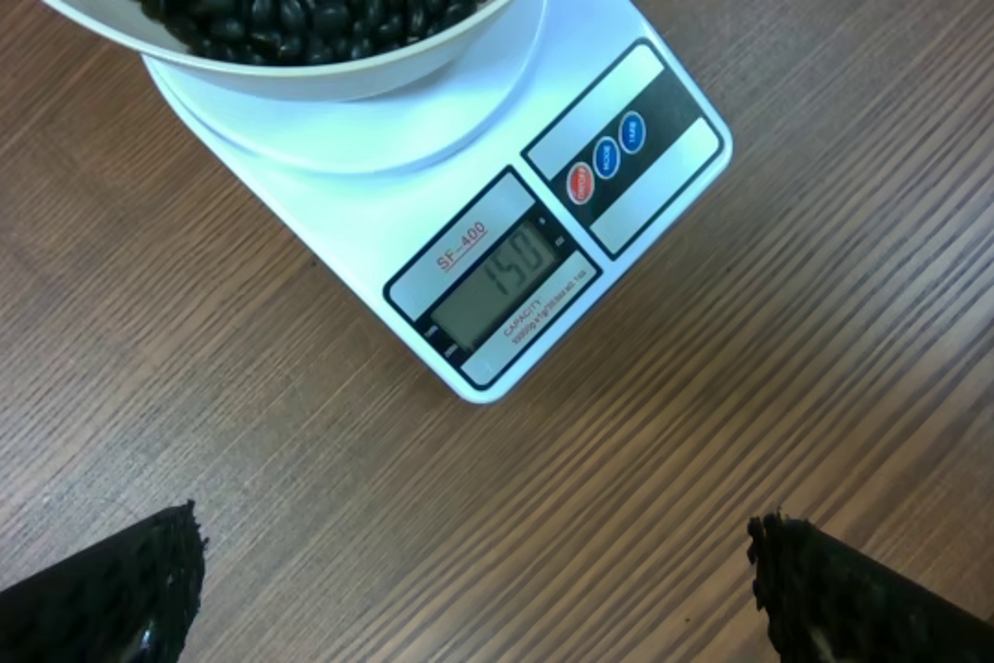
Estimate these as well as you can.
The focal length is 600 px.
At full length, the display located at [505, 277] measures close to 0.05 metres.
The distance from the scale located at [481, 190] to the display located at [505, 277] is 0.03 metres.
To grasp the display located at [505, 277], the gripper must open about 0.02 metres.
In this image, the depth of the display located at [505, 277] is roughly 0.23 metres.
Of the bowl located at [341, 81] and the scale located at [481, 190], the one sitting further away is the scale.
